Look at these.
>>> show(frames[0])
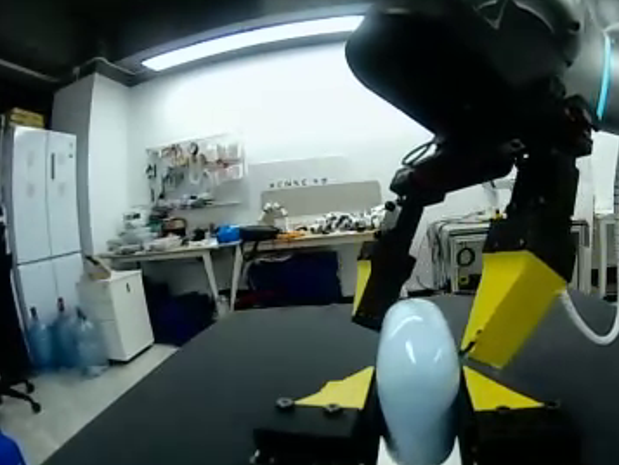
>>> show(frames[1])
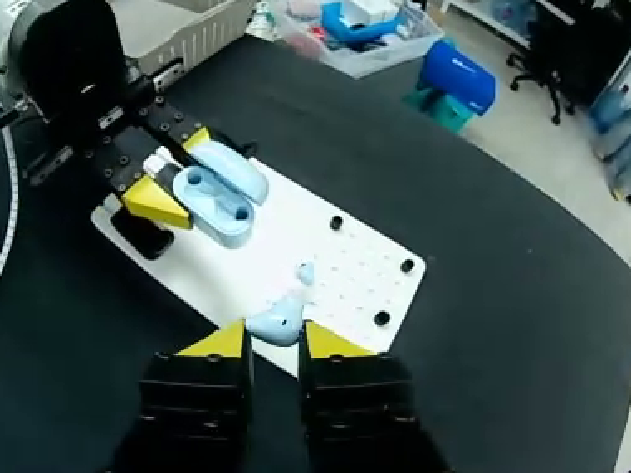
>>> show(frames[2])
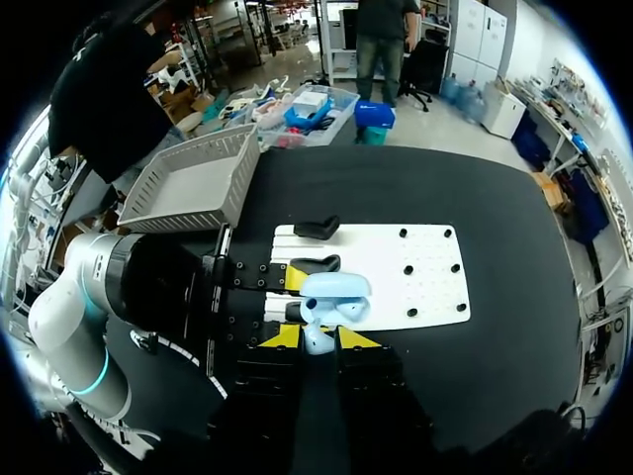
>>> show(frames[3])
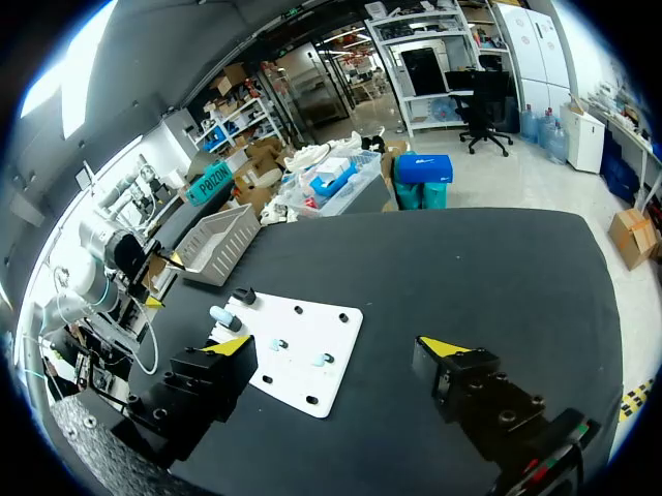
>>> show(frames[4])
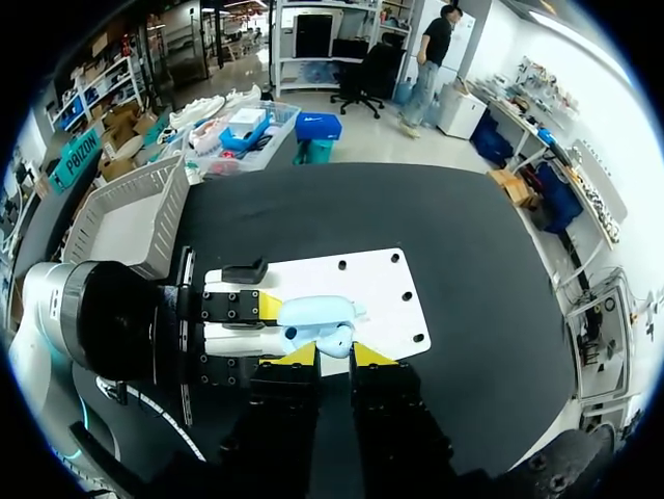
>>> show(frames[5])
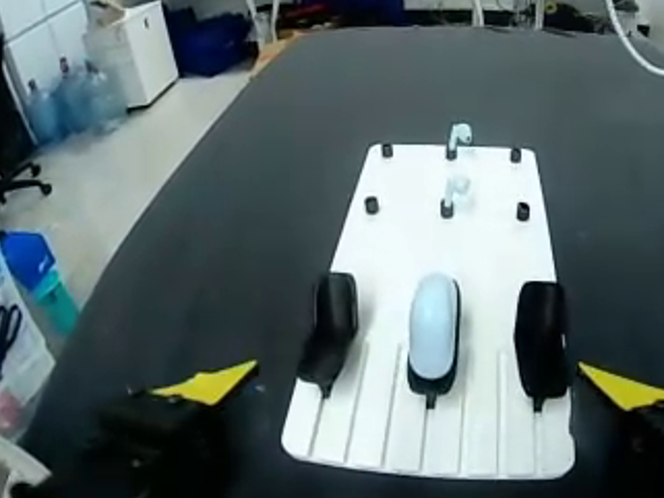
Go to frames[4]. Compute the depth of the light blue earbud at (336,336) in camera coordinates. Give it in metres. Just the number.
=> 0.11
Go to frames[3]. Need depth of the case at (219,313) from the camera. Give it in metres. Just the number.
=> 0.34
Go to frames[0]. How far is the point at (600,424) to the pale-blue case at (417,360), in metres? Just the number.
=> 0.25
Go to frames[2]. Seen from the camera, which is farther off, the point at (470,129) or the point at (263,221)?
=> point at (470,129)
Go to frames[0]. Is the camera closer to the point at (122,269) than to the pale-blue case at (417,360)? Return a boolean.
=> false
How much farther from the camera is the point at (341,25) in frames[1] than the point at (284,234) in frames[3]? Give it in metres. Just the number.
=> 0.14
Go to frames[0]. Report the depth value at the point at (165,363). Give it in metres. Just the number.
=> 0.49
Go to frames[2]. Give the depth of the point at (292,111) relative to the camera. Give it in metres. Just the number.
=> 0.65
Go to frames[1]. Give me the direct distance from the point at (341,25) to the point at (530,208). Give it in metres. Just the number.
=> 0.55
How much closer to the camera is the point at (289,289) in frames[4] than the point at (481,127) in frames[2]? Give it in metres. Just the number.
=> 1.42
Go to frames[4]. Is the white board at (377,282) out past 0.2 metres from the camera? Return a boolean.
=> true
